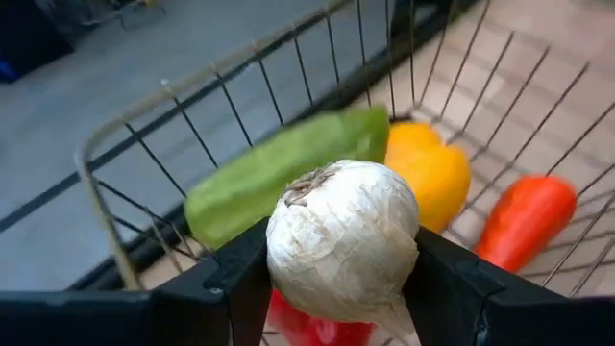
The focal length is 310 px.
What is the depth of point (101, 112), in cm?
154.2
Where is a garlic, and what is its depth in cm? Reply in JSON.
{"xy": [343, 241], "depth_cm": 7.5}
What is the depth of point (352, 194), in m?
0.079
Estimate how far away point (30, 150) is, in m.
1.458
